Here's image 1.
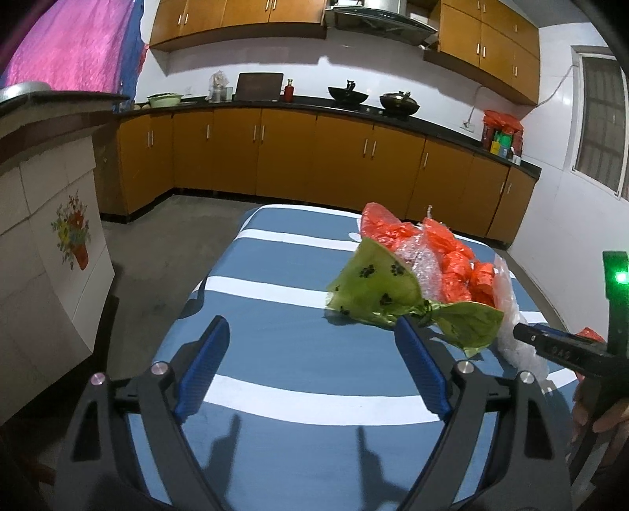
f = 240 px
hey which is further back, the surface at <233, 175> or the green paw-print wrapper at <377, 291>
The surface at <233, 175> is further.
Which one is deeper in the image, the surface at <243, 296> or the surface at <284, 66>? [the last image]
The farther one is the surface at <284, 66>.
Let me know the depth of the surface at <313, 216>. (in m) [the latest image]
Maybe 0.46m.
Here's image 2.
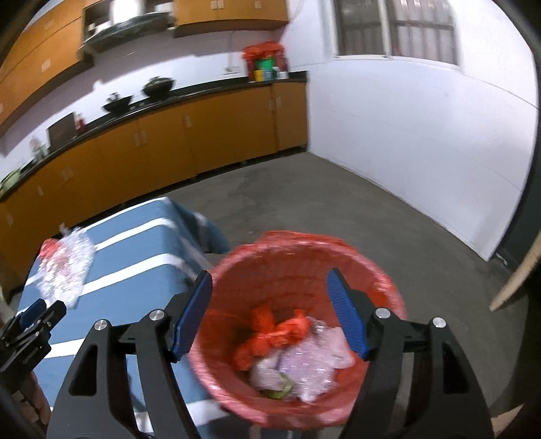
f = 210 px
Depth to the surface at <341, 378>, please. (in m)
Maybe 0.25m.
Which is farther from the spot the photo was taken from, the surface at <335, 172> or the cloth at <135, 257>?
Probably the surface at <335, 172>.
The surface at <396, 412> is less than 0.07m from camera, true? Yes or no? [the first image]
no
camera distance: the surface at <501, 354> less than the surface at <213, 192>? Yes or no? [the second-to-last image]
yes
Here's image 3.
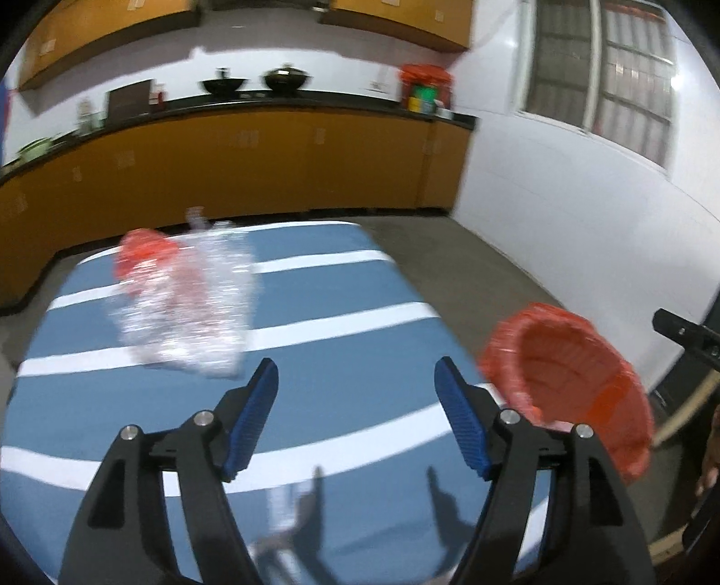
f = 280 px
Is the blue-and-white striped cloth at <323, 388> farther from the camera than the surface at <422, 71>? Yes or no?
no
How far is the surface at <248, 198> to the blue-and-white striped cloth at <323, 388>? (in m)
They're about 1.56m apart.
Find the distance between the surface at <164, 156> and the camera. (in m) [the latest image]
1.12m or so.
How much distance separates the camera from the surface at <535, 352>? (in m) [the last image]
0.36m, roughly.
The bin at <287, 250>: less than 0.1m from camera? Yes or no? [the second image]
no
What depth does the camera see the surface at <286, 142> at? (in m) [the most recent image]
1.37m or so.
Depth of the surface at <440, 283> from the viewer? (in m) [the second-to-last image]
That's 0.70m.
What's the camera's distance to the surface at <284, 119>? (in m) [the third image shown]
The camera is 1.29m from the surface at <284, 119>.
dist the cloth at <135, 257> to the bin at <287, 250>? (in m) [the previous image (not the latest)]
Somewhere around 0.29m.
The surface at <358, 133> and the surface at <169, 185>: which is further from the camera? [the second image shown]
The surface at <169, 185> is further away.
